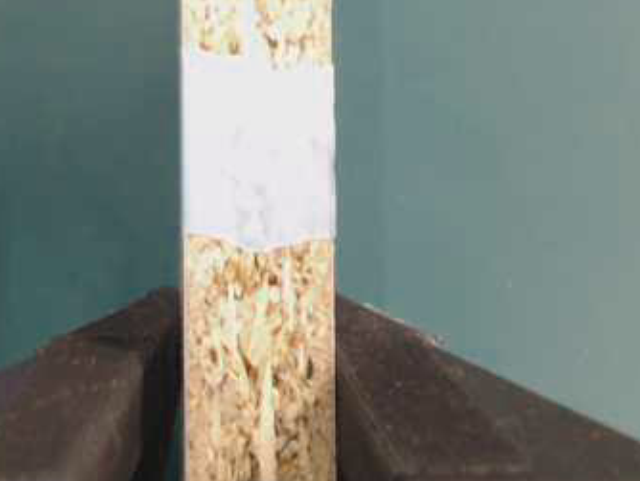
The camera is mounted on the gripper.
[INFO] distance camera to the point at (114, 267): 171 millimeters
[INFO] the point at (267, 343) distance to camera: 141 millimeters
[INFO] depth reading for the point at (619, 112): 183 millimeters
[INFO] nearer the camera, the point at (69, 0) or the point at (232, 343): The point at (232, 343)
